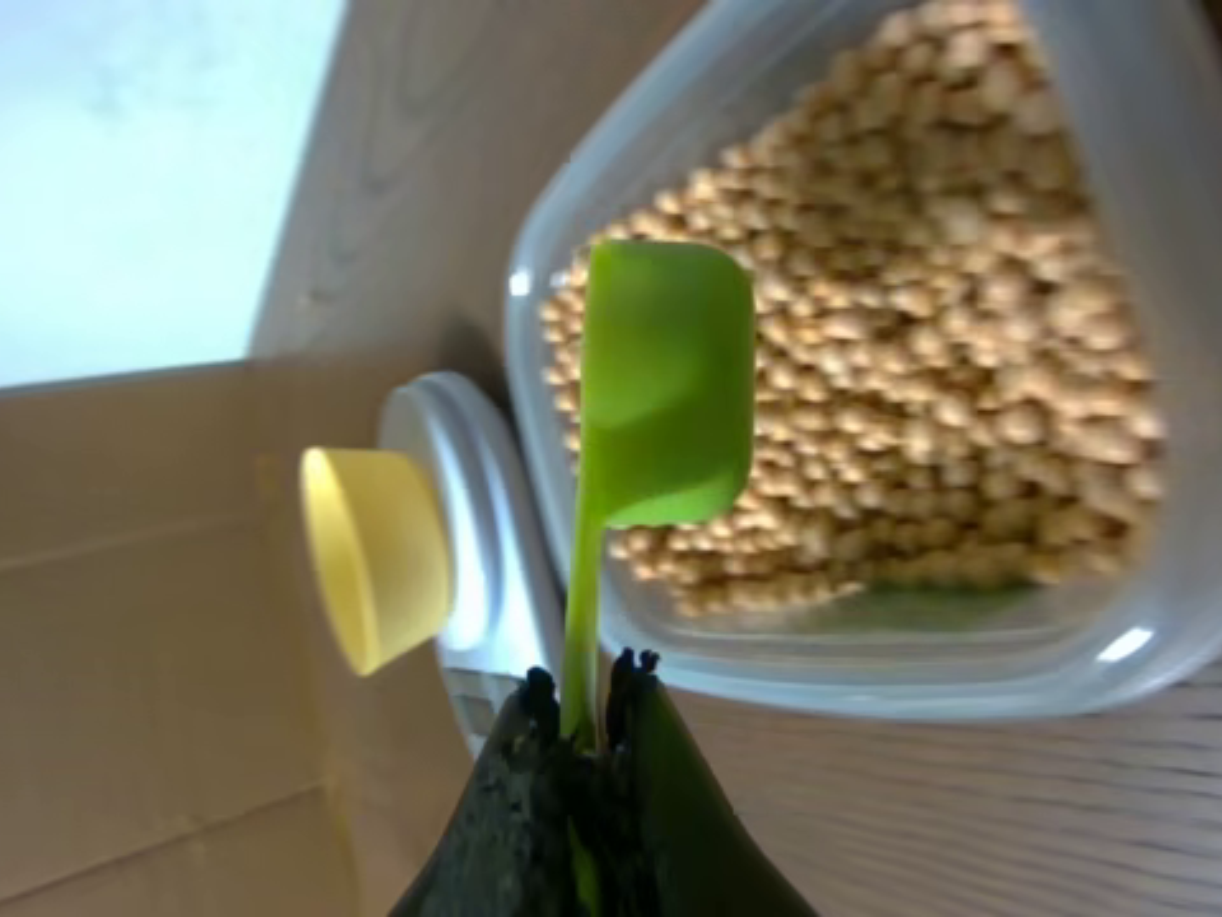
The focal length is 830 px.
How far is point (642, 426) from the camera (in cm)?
11.0
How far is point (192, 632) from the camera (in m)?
1.085
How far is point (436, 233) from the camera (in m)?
0.449
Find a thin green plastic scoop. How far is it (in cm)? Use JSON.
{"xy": [668, 340], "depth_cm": 11.2}
